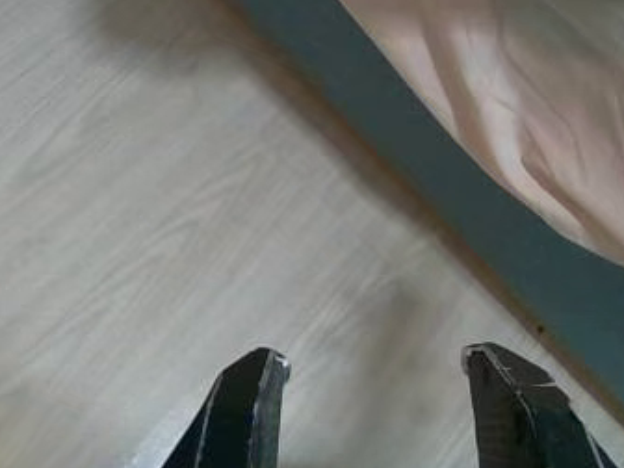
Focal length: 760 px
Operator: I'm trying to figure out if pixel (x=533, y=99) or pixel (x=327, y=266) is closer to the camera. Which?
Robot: Pixel (x=533, y=99)
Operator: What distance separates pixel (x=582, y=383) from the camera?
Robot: 32.1 inches
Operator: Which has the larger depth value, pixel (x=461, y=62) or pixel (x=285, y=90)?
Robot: Pixel (x=285, y=90)
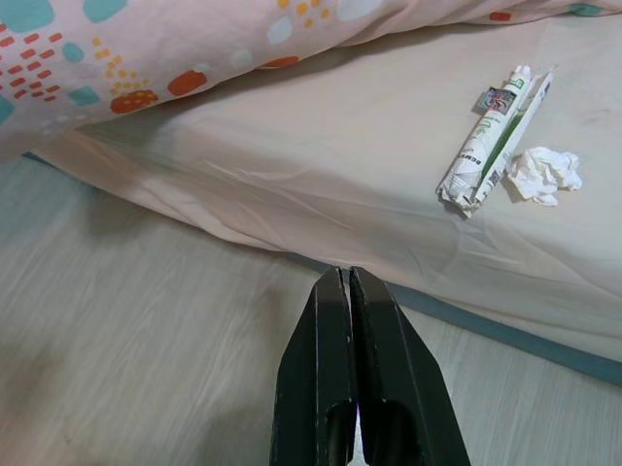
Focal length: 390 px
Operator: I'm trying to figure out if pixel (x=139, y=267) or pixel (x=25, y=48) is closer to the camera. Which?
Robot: Pixel (x=25, y=48)
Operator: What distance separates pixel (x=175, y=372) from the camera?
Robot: 26.9 inches
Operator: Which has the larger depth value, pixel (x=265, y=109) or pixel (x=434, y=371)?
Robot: Pixel (x=265, y=109)
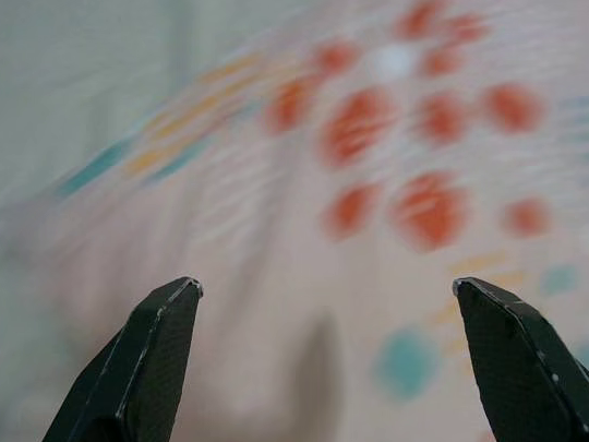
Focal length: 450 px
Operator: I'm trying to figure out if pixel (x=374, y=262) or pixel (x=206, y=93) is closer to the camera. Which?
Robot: Pixel (x=374, y=262)
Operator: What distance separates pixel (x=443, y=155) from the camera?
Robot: 7.4 inches
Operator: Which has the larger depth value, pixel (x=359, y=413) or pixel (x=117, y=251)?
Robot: Pixel (x=117, y=251)
